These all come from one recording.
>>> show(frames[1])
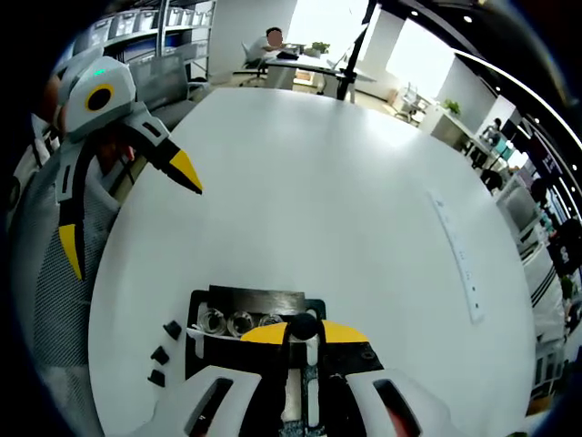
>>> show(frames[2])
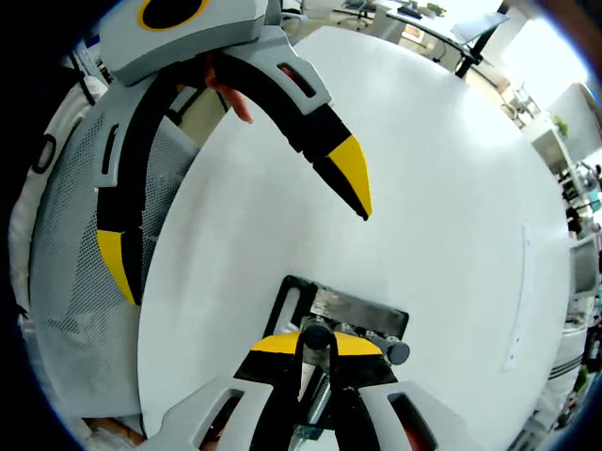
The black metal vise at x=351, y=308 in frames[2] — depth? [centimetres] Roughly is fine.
15 centimetres.
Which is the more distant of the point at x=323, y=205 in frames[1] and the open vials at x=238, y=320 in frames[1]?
The point at x=323, y=205 in frames[1].
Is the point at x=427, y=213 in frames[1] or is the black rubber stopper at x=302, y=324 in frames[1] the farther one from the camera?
The point at x=427, y=213 in frames[1].
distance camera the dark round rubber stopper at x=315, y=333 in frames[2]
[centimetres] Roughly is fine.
12 centimetres.
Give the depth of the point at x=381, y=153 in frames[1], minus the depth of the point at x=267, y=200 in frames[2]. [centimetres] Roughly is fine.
19 centimetres.
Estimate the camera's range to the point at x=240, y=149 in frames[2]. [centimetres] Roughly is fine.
22 centimetres.
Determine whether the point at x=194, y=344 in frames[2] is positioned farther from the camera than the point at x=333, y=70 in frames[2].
Nope.
